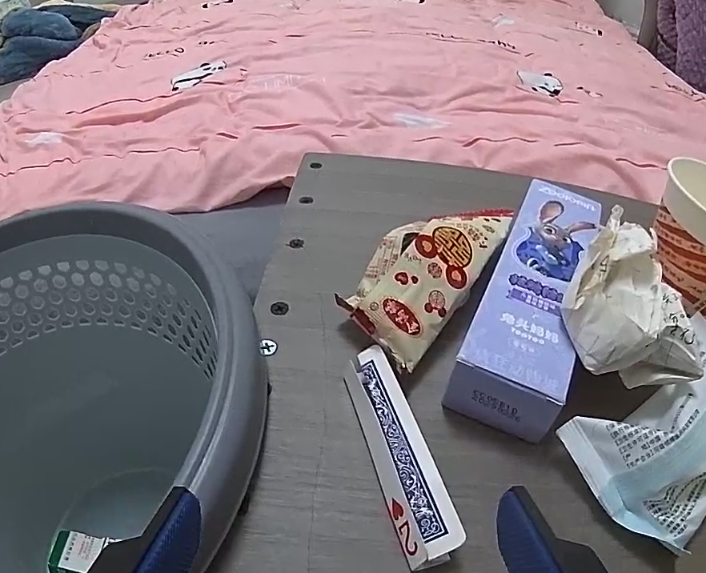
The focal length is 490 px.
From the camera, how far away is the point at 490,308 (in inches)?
7.55

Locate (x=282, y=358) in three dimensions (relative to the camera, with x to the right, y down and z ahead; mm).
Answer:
(-31, 31, 210)

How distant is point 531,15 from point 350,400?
153.0 centimetres

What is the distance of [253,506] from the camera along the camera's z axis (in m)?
0.160

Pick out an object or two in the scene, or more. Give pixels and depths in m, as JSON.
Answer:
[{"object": "grey basket", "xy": [26, 396], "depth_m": 0.299}, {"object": "small green box", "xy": [77, 548], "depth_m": 0.312}, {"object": "card box", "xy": [402, 458], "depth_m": 0.163}]

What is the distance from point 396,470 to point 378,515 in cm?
1.8

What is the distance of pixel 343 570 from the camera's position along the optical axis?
0.472 feet

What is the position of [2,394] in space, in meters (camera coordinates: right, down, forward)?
(-0.253, 0.065, 0.283)

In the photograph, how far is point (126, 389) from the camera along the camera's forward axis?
327mm

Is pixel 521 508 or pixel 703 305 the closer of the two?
pixel 521 508

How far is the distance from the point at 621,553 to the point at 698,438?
53 millimetres

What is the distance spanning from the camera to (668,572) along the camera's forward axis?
0.454 feet

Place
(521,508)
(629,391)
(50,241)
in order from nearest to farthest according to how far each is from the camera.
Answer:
(521,508), (629,391), (50,241)

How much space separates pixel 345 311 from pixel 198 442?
4.01 inches

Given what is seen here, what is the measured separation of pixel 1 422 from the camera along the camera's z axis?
285 millimetres

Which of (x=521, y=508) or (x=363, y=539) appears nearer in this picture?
(x=521, y=508)

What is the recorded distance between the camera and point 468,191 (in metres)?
0.312

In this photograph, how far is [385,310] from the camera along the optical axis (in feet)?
0.646
